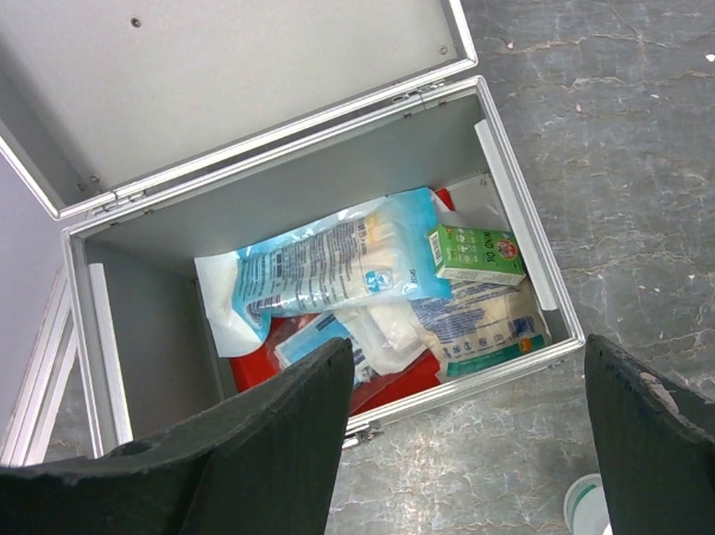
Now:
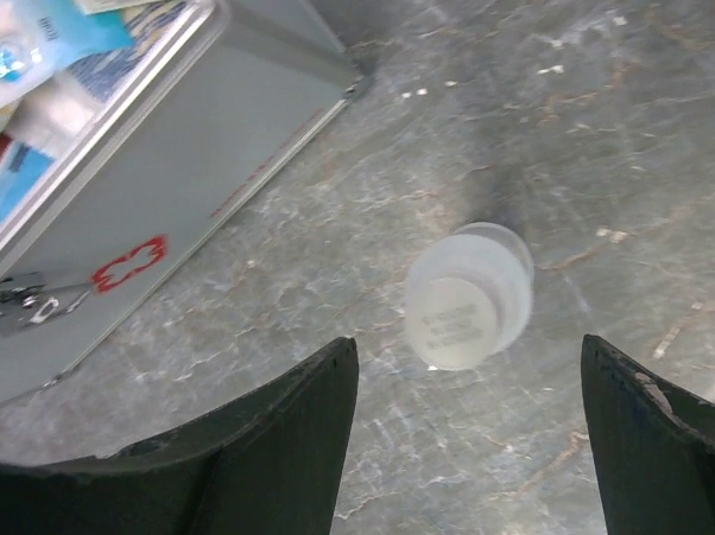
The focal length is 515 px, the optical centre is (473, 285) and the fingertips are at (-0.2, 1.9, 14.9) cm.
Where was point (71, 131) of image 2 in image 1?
[380, 325]
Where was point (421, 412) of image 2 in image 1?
out of view
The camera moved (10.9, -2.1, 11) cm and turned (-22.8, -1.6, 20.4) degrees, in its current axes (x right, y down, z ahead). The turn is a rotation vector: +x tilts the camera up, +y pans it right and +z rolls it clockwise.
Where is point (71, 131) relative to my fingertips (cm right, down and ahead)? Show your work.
Same point in image 1: (380, 325)
Lens distortion: small
Without the rotation = (380, 325) rotated by (22.8, 1.6, -20.4) degrees = (375, 148)
Disparity in x = 375 - 71 = 304 px
Pixels from centre = 375 - 473 = -98 px
Depth = (focal length * move right - pixels from centre * move ahead) / disparity = (515 * 10.9 - (-98) * 11) / 304 = (5613.5 - (-1078)) / 304 = 6691.5 / 304 = 22.0 cm
Right of the camera ~ -17.4 cm
Down from the camera ~ -6.7 cm
From the fingertips = (right, down, depth) - fingertips = (-17.4, -6.7, 22.0) - (-0.2, 1.9, 14.9) = (-17.2, -8.6, 7.1) cm
Between the fingers? no
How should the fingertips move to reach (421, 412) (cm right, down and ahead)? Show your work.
Same point in image 1: out of view, so can't triangulate
Estimated depth ~ 26.8 cm
Right of the camera = (x - centre x) * depth / focal length = (421 - 473) * 26.8 / 515 = -2.7 cm
Down from the camera = (y - centre y) * depth / focal length = (412 - 285) * 26.8 / 515 = 6.6 cm
From the fingertips = (right, down, depth) - fingertips = (-2.7, 6.6, 26.8) - (-0.2, 1.9, 14.9) = (-2.5, 4.7, 11.9) cm
Between the fingers? no
